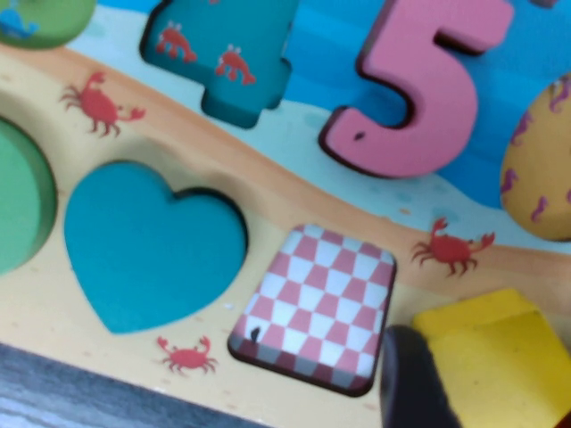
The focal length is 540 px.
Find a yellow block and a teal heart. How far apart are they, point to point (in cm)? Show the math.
Yellow block: pixel (486, 363), depth ≈ 9.2 cm
Teal heart: pixel (157, 253), depth ≈ 9.0 cm
Gap across the image ≈ 5.9 cm
Depth gap = 9.2 − 9.0 = 0.2 cm
Distance = √(gap across the image² + depth gap²) = √(5.9² + 0.2²) = 5.9 cm
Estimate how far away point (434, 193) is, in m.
0.097
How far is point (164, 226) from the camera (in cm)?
9.0
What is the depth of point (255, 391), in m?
0.102
